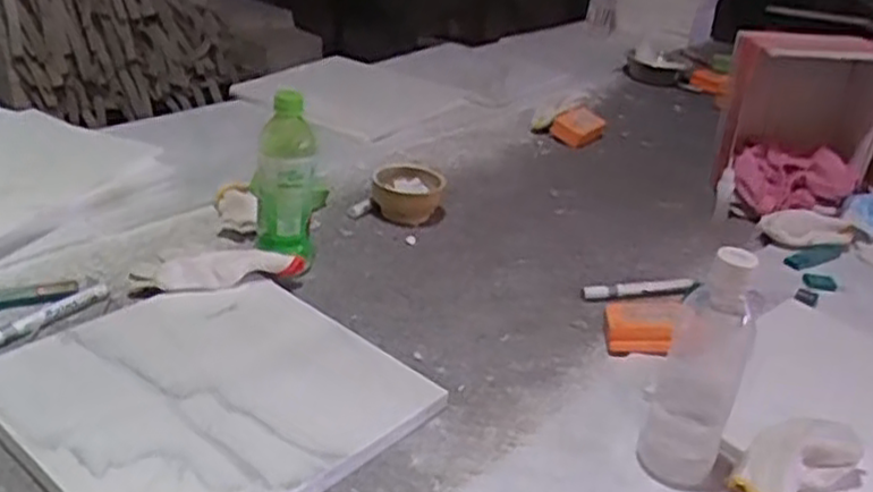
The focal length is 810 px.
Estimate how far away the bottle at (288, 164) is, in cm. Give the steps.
Endpoints: (300, 92), (269, 251)
Actual size ≈ 18.1 cm
Apparent size = √((300 − 269)² + (251 − 92)²) = 162 px
Distance = focal length × actual size / apparent size = 810 × 18.1 / 162 = 90.5 cm
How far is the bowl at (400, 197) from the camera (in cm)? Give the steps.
Endpoints: (371, 187), (445, 187)
Actual size ≈ 10.3 cm
Apparent size = 445 − 371 = 74 px
Distance = focal length × actual size / apparent size = 810 × 10.3 / 74 = 112.7 cm
